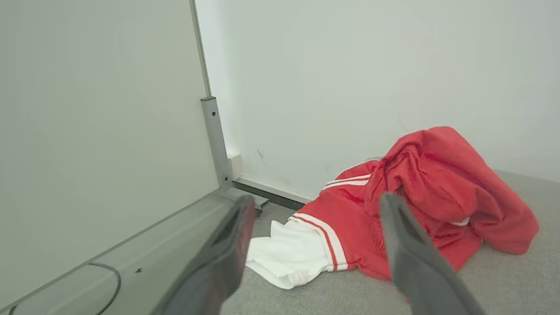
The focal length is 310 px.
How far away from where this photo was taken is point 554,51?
0.47 m

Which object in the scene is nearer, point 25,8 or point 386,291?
point 386,291

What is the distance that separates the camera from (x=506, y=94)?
53.8 centimetres

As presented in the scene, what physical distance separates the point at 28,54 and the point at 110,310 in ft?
1.89

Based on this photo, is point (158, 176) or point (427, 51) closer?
point (427, 51)

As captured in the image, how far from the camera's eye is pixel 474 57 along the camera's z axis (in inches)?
21.83

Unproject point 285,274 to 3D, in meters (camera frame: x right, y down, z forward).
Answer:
(0.006, 0.119, 0.303)

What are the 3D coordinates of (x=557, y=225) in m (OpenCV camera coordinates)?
(0.313, 0.076, 0.303)

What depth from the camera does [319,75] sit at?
2.538 ft

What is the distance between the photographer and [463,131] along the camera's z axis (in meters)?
0.60

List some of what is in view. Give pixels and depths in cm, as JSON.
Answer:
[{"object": "garment", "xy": [446, 188], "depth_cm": 25.1}]

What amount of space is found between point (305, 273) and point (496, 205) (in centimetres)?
19.0

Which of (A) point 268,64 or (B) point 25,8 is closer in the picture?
(B) point 25,8

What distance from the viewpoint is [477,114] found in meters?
0.58

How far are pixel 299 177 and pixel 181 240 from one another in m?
0.41

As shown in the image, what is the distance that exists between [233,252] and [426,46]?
654 millimetres

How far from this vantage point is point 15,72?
1.982ft

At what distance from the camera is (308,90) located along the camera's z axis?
0.81 metres
